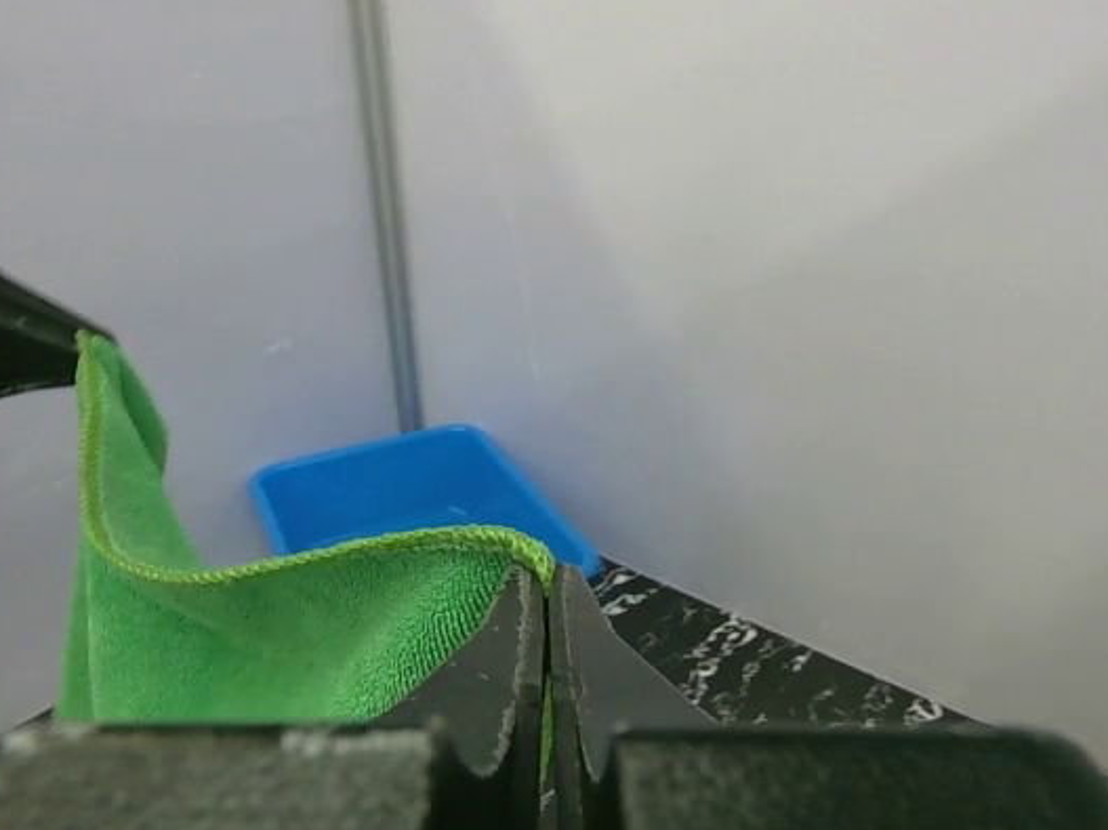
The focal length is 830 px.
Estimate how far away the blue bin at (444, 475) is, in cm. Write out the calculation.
Actual span ≈ 37.4 cm
Opposite edges: (251, 481), (546, 501)
Span in pixels = √((546 − 251)² + (501 − 481)²) = 296 px
Distance from the camera = focal length × actual span ÷ span in pixels = 830 × 37.4 ÷ 296 = 104.9 cm
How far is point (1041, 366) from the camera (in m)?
0.656
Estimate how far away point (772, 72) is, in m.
0.694
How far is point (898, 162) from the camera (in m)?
0.661
